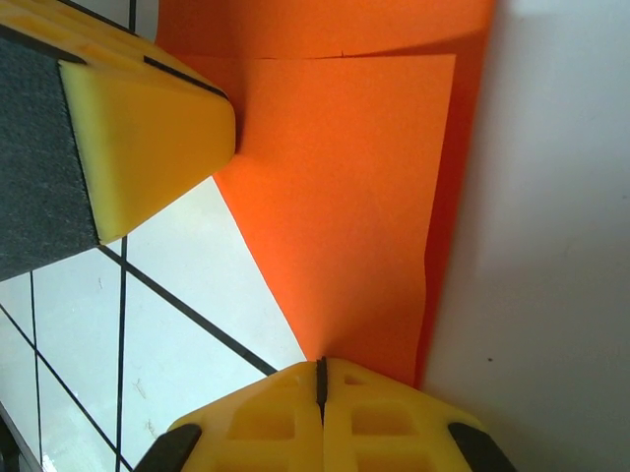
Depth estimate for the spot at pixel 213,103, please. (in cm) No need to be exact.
~9 centimeters

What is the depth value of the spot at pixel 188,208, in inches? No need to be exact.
~5 inches

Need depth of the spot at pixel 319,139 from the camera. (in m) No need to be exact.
~0.09 meters

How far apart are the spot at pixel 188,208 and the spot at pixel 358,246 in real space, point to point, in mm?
~62 millimeters

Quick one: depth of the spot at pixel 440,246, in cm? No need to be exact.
~7 centimeters

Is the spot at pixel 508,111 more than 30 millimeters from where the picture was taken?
yep

